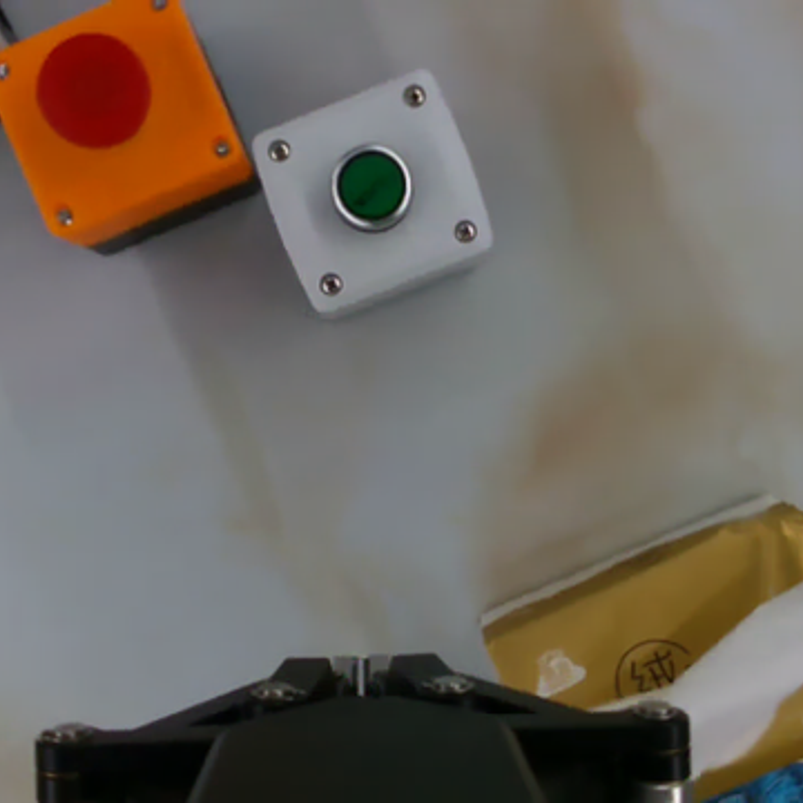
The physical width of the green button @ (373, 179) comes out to 2.6 cm.
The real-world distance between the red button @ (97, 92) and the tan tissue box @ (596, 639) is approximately 27.9 cm.
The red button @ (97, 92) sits 35.8 cm from the camera.
